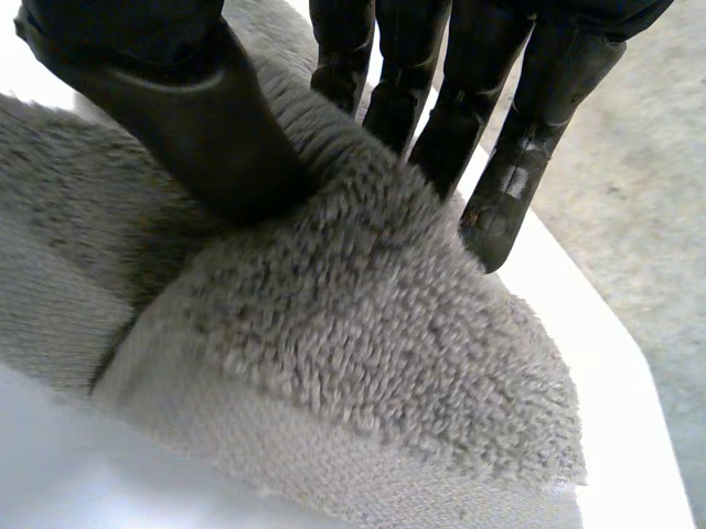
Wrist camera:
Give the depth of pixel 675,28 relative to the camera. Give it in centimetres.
It's 54.7 cm away.
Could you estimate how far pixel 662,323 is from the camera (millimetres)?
Around 649 mm.
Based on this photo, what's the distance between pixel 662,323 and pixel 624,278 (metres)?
Around 0.087 m, point to point.
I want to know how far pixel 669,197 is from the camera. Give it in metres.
Its depth is about 0.600 m.
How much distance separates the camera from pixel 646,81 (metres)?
Roughly 0.574 m from the viewpoint.
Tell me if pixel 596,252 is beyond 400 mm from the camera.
yep
